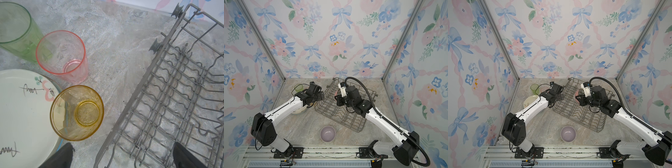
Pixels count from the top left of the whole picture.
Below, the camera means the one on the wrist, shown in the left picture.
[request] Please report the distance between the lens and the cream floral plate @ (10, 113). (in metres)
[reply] approximately 0.226 m
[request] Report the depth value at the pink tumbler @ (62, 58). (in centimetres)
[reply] approximately 29.0 cm
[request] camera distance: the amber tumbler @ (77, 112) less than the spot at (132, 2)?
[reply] yes
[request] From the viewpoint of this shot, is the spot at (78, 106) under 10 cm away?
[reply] no
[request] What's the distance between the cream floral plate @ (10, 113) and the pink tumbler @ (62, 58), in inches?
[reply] approximately 6.0 in
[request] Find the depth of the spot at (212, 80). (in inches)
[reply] approximately 11.4 in
